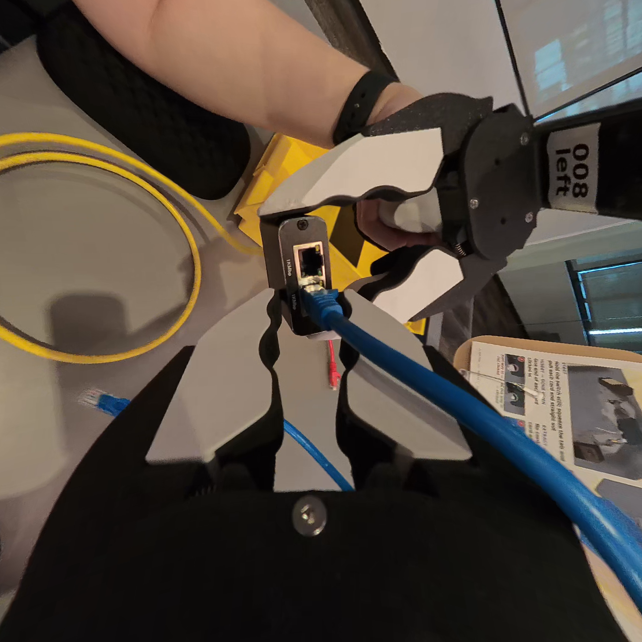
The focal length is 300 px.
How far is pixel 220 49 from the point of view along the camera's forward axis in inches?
8.71

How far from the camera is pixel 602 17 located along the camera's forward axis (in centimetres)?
184.8

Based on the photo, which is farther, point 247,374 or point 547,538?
point 247,374

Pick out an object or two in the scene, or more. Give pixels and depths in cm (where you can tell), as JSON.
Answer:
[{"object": "board", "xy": [556, 396], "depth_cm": 38.8}, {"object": "red plug", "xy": [333, 375]}, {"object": "yellow bin", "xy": [278, 171]}]

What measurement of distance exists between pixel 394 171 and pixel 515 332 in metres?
5.28

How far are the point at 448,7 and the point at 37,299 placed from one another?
2.91 meters

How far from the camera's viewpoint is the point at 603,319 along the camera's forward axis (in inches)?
167.72

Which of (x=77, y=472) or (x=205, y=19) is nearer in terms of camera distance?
(x=77, y=472)

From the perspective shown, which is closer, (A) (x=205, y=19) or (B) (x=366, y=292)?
(B) (x=366, y=292)

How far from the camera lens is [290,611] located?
0.04m

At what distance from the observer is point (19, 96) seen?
0.698 feet

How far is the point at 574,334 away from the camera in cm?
460.3

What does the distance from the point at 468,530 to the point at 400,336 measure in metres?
0.06

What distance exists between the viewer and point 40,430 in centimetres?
21.1

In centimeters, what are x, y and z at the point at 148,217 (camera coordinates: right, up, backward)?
(-16.5, 10.0, -27.3)

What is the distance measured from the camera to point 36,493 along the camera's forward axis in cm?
20.8

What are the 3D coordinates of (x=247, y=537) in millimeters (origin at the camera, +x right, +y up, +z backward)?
(-12, -35, -49)

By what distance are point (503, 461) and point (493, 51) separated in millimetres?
3045
